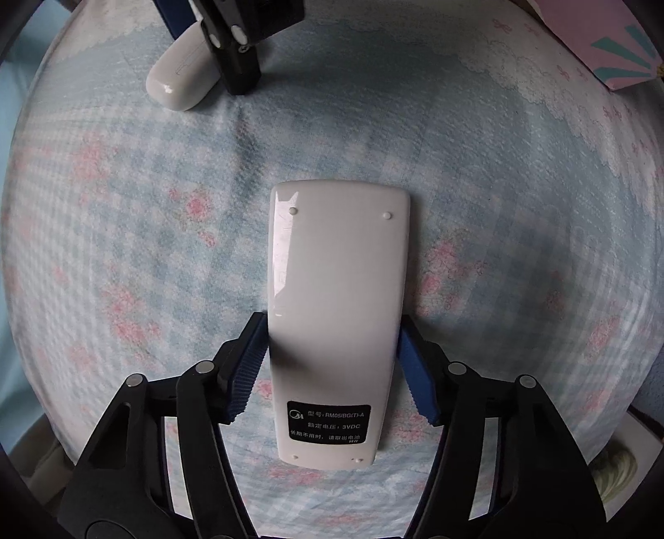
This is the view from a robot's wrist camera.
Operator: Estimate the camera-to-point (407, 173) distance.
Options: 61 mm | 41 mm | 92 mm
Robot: 92 mm
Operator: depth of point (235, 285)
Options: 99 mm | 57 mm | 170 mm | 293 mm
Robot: 99 mm
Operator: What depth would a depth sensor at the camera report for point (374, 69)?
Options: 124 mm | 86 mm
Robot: 86 mm
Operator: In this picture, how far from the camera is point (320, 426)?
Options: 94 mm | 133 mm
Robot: 94 mm
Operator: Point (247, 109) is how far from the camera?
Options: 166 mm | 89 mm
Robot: 89 mm
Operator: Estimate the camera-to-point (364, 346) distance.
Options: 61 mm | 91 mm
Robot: 91 mm
